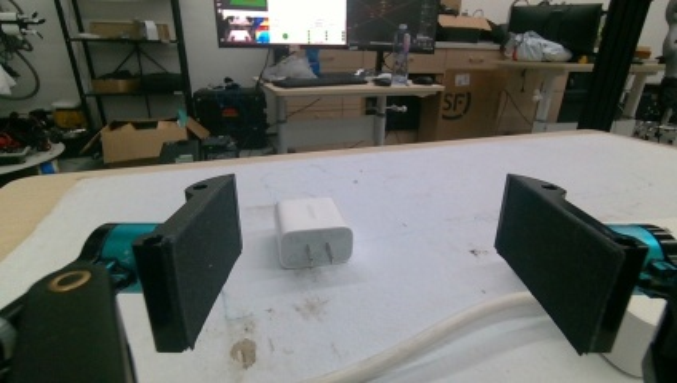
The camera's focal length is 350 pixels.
Query: Is the charger less than 50 centimetres away from where the picture was taken? Return a boolean. If it isn't there, say "n/a".
Result: true
Query: Along the viewing direction, how far away is point (574, 34) (cm)? Round it. Tell me briefly.
Result: 225 centimetres, roughly.
